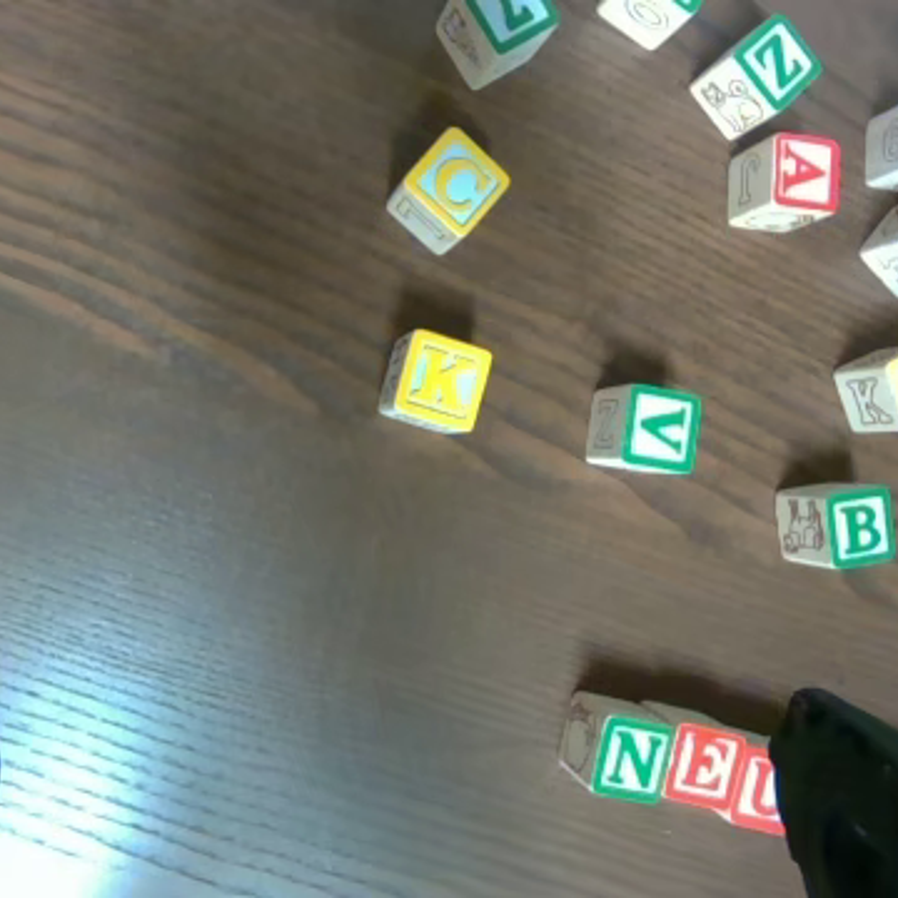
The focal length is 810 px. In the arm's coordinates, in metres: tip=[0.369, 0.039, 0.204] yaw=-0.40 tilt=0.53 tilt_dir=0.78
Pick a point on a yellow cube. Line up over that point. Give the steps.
Yellow cube: at (435, 377)
Going straight down, the gripper lands at: (250, 556)
Offset right in the image ≈ 0.062 m
Offset up in the image ≈ 0.065 m
Image right, in the arm's axes = (cos(yaw), sin(yaw)) = (cos(-0.40), sin(-0.40)) = (0.921, -0.389)
Image up, in the arm's axes = (-sin(yaw), cos(yaw)) = (0.389, 0.921)
Move = offset right × image right + offset up × image up = 0.062 × (0.921, -0.389) + 0.065 × (0.389, 0.921) = (0.082, 0.036) m
Target = tip + move = (0.369, 0.039) + (0.082, 0.036) = (0.451, 0.075) m
Distance to move = √(0.082² + 0.036²) = 0.090 m
Already lined up (within 0.02 m)? 0.090 ≥ 0.02, so no
